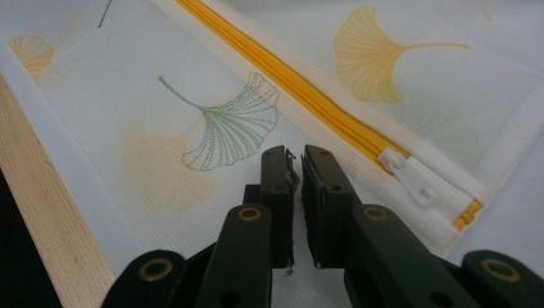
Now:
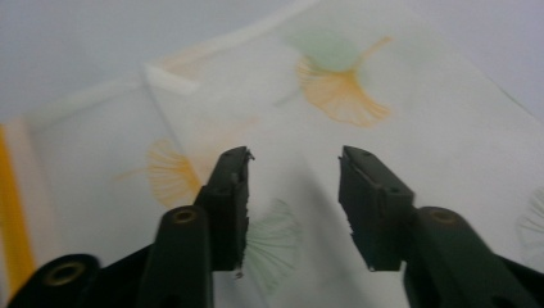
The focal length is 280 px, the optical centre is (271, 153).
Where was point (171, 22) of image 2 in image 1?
out of view
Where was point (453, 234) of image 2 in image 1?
on the gripper
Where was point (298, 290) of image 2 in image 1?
out of view
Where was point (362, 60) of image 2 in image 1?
out of view
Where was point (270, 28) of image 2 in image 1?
out of view
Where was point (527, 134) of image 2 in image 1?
out of view
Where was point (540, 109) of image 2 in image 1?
out of view
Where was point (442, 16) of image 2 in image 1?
out of view
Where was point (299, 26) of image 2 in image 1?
out of view
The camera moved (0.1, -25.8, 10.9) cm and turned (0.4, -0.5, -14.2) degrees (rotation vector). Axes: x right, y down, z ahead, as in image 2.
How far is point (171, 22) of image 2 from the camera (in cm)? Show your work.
Match in image 1: out of view, so can't triangulate
Depth by eye: about 17.4 cm
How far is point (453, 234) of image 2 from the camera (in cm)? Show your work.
Match in image 1: it moves with the camera, so can't triangulate
Depth by eye: about 6.0 cm
